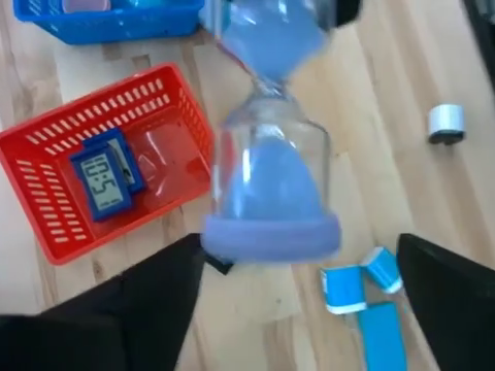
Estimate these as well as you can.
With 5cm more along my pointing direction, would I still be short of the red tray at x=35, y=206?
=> yes
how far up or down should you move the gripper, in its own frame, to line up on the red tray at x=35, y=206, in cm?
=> down by 4.3cm
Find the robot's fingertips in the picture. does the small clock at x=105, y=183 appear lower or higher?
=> higher
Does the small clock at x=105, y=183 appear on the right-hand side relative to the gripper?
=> no
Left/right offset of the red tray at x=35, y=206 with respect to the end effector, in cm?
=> left by 19.2cm
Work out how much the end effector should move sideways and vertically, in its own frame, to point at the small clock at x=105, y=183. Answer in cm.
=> left by 15.4cm, then down by 3.7cm
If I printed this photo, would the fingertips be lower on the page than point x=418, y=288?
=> no
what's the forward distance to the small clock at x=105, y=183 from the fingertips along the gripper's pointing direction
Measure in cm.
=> approximately 16.8cm
